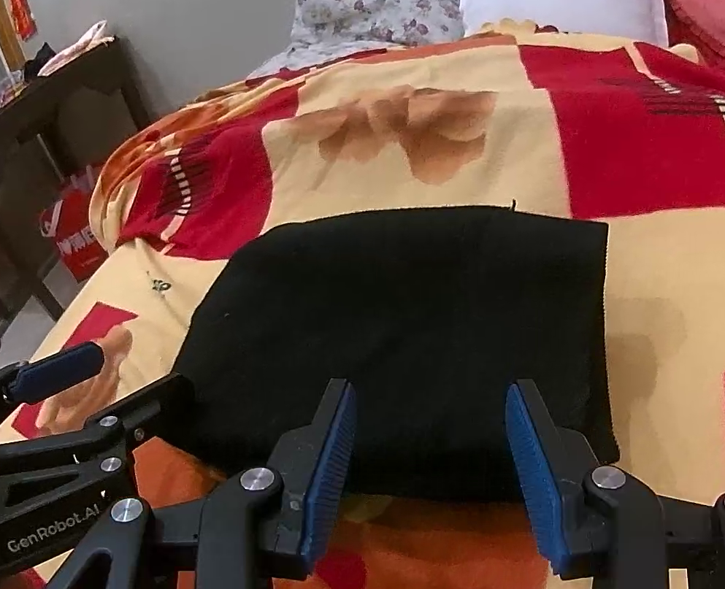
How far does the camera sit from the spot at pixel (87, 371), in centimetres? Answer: Close to 20.8 cm.
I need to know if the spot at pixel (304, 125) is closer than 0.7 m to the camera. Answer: yes
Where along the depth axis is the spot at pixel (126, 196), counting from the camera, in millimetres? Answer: The depth is 587 mm.
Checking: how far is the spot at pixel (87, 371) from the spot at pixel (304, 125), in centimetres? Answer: Straight line: 26.5 cm.
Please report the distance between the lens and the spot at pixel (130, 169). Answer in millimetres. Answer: 608 mm, roughly.
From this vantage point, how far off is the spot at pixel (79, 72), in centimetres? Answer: 128.9 cm or so.
